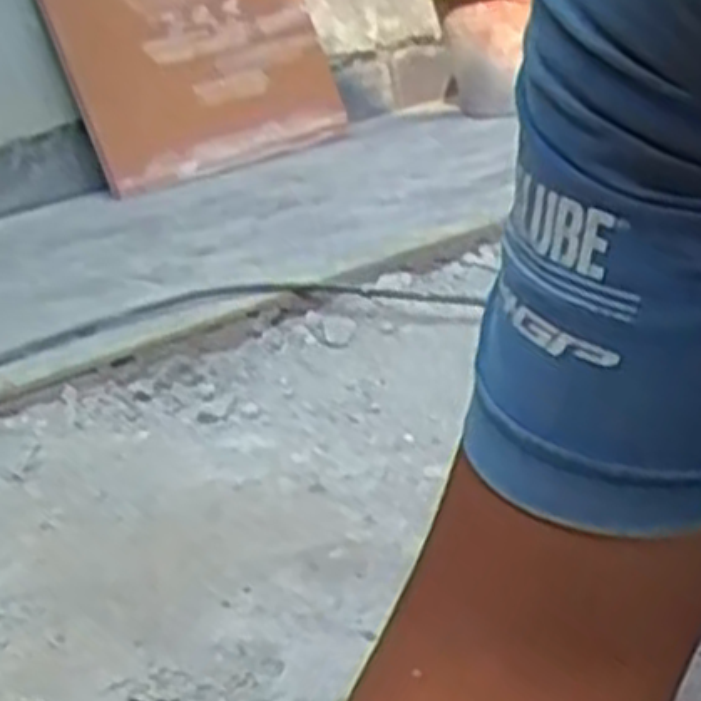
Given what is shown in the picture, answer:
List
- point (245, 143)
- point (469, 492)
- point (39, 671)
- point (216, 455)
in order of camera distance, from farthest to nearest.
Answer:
point (245, 143) → point (216, 455) → point (39, 671) → point (469, 492)

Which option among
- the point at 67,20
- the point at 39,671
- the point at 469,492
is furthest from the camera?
the point at 67,20

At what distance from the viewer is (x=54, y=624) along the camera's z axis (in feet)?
2.391

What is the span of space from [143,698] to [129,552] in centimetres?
15.7

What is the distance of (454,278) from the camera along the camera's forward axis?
1176 millimetres

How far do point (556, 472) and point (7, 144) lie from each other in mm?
1674

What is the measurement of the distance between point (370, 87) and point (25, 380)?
1.278 meters

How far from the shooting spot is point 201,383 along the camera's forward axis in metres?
1.058

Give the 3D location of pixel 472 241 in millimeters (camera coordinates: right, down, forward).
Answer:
(117, -104, 1225)

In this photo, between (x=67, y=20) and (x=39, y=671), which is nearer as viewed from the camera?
(x=39, y=671)

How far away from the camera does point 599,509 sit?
0.317 m

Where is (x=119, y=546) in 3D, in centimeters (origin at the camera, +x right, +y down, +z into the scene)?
(-14.7, 12.5, 81.6)

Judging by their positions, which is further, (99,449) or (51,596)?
(99,449)

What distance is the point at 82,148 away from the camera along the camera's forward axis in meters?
2.081

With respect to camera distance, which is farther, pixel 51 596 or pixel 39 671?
pixel 51 596

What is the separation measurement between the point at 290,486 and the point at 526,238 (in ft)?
1.880

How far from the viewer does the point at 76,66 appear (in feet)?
5.768

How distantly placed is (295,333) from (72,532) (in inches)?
13.14

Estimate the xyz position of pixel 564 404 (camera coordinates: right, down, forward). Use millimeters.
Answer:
(54, 13, 319)

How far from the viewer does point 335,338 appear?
110.5cm

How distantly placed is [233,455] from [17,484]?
5.91 inches

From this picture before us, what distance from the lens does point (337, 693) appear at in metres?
0.635

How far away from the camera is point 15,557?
0.821m
